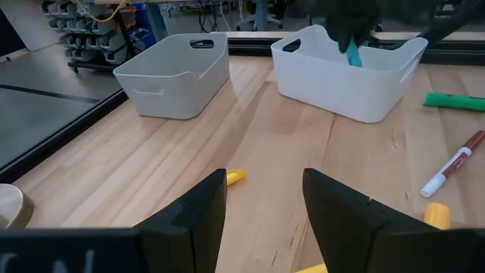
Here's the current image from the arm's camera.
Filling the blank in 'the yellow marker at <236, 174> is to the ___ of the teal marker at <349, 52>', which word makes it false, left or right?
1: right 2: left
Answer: 1
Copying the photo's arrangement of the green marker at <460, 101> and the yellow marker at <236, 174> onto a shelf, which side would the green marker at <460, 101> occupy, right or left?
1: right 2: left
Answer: 1
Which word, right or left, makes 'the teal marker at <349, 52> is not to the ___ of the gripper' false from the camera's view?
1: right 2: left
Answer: 1
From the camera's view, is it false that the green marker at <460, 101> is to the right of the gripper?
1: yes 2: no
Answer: 2
